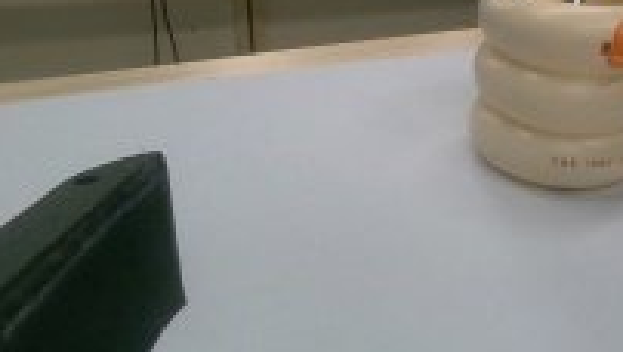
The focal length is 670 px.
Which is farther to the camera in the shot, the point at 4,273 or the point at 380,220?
the point at 380,220

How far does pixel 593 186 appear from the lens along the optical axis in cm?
32.9

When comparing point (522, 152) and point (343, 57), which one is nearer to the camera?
point (522, 152)

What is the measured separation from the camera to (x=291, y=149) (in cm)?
38.4

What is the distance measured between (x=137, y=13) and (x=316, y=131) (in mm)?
1185

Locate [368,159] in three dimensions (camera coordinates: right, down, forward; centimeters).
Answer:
(3.3, -1.0, 37.2)

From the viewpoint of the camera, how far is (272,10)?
1617 mm

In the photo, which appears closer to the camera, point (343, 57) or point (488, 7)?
point (488, 7)

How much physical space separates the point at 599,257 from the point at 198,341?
0.564 feet

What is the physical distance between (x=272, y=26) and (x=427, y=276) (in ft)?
4.66

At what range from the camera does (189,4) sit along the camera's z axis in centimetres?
152.0

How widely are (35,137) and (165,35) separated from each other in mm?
1163

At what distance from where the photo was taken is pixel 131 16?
4.870 feet

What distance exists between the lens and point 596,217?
31.2cm

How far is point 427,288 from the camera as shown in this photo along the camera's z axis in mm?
276

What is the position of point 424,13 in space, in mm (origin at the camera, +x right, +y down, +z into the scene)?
(304, -436, 1757)

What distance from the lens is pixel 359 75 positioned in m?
0.48
